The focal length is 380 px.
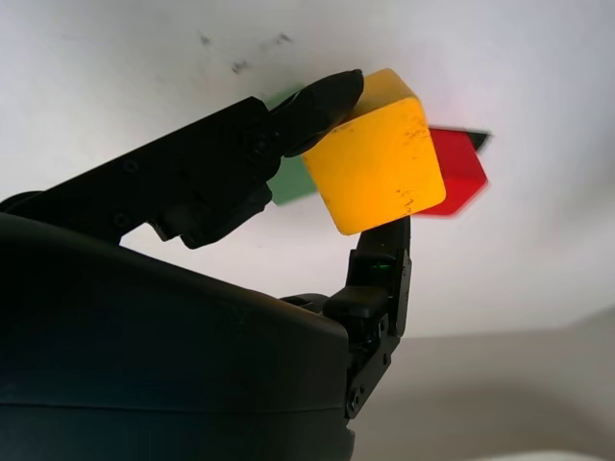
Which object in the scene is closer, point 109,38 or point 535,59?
point 109,38

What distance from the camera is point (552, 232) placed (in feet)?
1.512

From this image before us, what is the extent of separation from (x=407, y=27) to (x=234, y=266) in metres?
0.308

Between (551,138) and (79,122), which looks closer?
(79,122)

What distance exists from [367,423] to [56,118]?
2.644 feet

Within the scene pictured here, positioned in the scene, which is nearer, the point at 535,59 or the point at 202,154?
the point at 202,154

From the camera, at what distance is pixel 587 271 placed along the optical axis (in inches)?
23.49

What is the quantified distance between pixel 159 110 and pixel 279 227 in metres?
0.166

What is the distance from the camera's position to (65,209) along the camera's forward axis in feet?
0.221

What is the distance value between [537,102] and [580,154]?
0.098m

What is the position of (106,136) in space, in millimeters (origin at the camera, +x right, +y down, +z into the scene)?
(-142, -64, 254)

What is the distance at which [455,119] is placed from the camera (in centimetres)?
27.6

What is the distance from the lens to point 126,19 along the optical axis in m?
0.190

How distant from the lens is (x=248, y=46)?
0.690 ft

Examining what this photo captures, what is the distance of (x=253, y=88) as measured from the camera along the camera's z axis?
23.5 cm

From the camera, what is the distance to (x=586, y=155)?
1.093 feet

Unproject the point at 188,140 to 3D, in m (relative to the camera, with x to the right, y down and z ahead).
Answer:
(-0.027, -0.020, 0.081)
